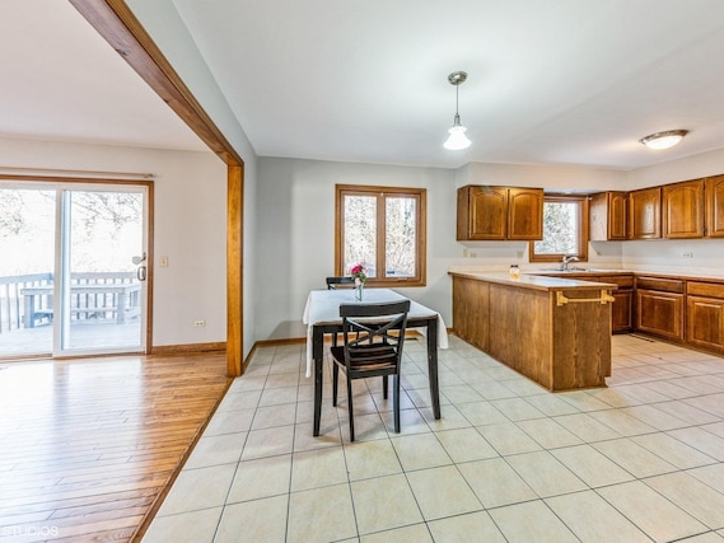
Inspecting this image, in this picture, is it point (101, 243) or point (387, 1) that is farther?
point (101, 243)

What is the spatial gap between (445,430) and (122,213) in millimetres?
4210

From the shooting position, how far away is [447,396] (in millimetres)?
2719

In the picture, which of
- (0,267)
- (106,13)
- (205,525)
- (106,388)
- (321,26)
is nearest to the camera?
(106,13)

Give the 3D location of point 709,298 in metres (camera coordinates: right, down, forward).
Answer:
(4.09, 0.31, 3.70)

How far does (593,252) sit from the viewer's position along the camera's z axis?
16.6 feet

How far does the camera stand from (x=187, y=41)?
69.9 inches

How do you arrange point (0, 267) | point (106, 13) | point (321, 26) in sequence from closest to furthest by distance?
1. point (106, 13)
2. point (321, 26)
3. point (0, 267)

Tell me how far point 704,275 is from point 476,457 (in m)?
4.50

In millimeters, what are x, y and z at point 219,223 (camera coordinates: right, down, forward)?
(-1775, -604, 3886)

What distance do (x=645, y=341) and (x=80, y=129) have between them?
711cm

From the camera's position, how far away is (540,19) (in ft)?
5.50

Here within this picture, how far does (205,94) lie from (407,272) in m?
3.28

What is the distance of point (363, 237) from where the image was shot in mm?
4449

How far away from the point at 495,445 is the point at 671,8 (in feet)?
8.56

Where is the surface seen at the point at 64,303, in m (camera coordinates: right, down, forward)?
(-3.44, 0.37, 3.59)

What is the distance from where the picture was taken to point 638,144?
3631mm

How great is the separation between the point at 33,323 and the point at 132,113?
129 inches

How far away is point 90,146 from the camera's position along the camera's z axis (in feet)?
11.5

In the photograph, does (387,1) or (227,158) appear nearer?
(387,1)

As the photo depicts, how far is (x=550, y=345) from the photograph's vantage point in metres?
2.78

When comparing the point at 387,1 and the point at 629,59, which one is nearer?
the point at 387,1

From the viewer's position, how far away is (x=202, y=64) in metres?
2.04
